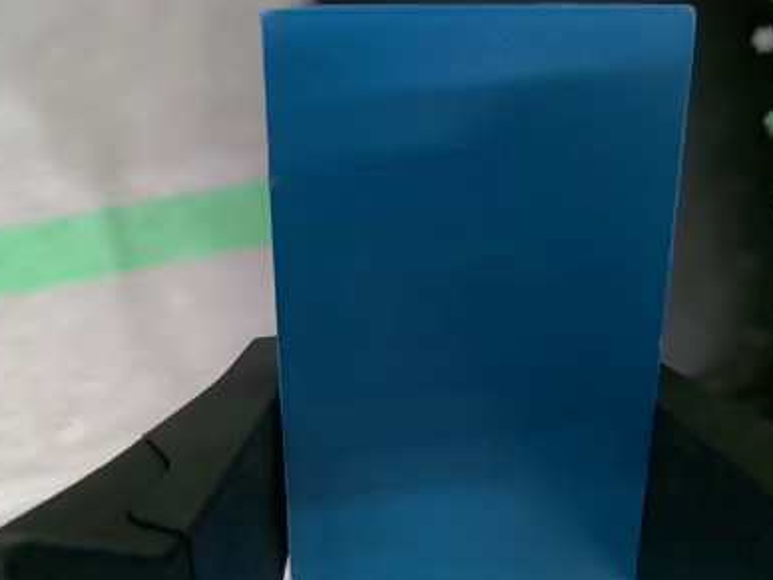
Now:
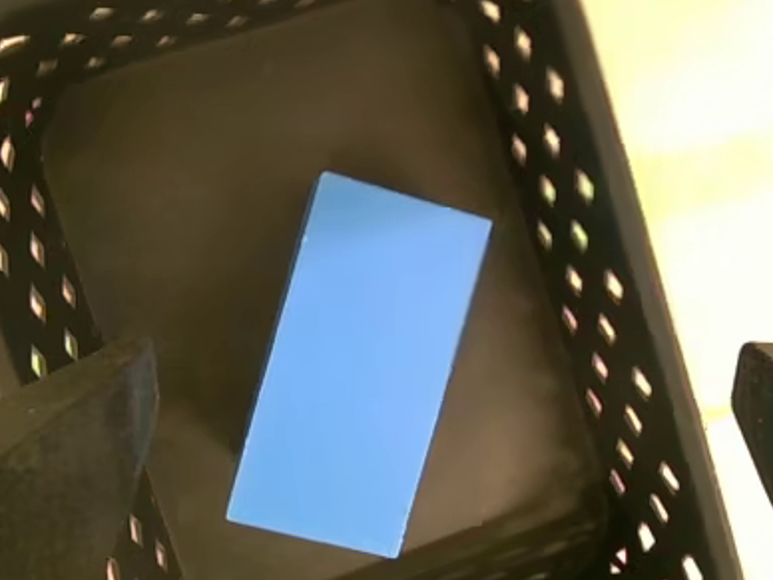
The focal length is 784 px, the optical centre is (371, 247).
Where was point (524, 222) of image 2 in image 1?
[748, 106]
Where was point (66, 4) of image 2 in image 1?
out of view
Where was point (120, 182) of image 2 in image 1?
hidden
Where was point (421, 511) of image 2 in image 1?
hidden
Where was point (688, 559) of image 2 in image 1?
out of view
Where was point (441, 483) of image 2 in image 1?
hidden
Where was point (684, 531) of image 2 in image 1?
out of view
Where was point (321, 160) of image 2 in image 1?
hidden
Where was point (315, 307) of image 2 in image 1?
hidden
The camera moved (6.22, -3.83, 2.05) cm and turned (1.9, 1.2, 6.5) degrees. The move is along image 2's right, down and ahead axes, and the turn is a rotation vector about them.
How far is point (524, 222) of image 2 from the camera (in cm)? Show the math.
In image 1: (748, 106)
Lens distortion: small
Corrected for the turn = (748, 106) rotated by (-1.9, -1.2, -6.5) degrees = (709, 94)
Parallax in x = 709 - 524 = 185 px
Pixels from centre = 709 - 371 = 338 px
Depth = (focal length * move right - pixels from centre * move ahead) / parallax = (784 * 6.22 - 338 * 2.05) / 185 = (4876.48 - 692.9) / 185 = 4183.58 / 185 = 22.6 cm
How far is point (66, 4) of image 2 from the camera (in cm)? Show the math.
In image 1: out of view, so can't triangulate
Depth by eye ~ 15.7 cm
